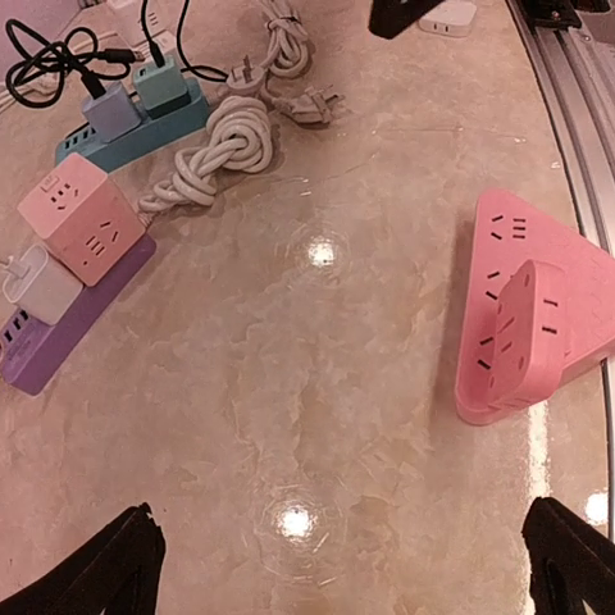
(1) The arm nudges the pink triangular socket block at pixel (592,288) directly toward the teal strip. In which image direction does the pink triangular socket block at pixel (592,288) move, left or right?
Solution: left
(2) To crop the pink triangular socket block at pixel (592,288) out of the photo while keeping the teal strip, which edge should you trim from: top or bottom?
Solution: bottom
(3) Suppose a haze effect is added that grows stronger toward the top of the picture; which of the pink triangular socket block at pixel (592,288) or the teal strip looks hazier?
Solution: the teal strip
(4) To hide the teal strip, which half of the photo should you cover, the left or right?
Solution: left
(5) For the quickest grab of the pink triangular socket block at pixel (592,288), should the gripper parked at the left or right edge of the picture be used?
Solution: right
